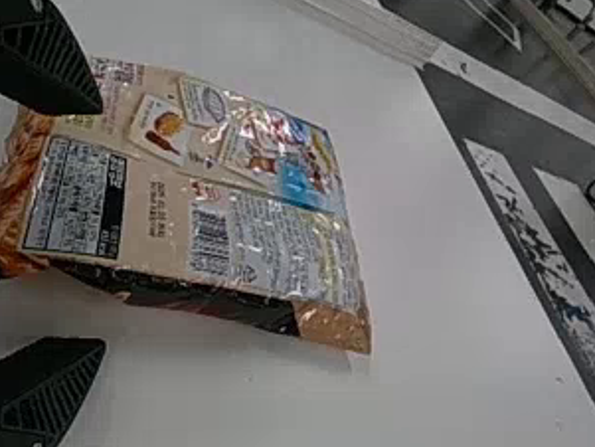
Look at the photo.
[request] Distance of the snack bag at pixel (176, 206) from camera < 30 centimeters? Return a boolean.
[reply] true
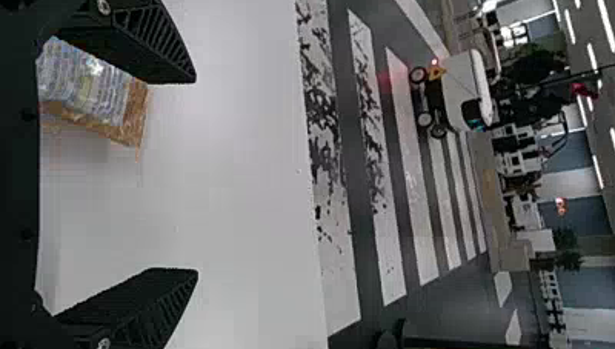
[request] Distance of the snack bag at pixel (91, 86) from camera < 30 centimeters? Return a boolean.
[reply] true
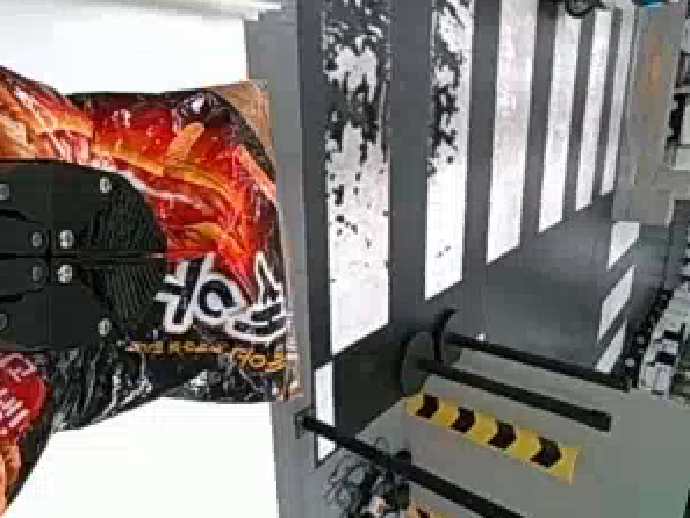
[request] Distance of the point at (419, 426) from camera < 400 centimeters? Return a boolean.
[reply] true
